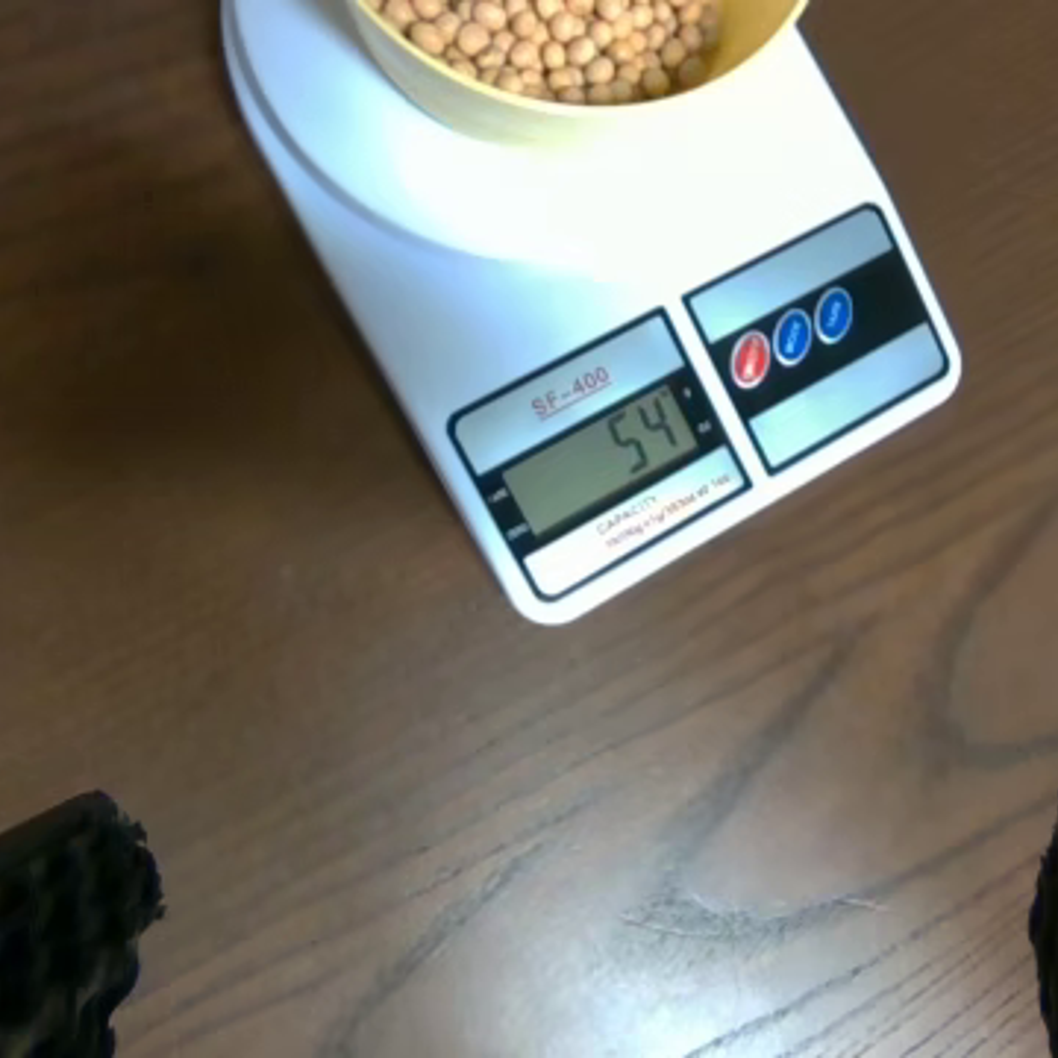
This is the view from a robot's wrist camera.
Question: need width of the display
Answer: 2 cm wide.

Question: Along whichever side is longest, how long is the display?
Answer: Approximately 5 cm.

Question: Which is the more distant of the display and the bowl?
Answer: Farther: the display

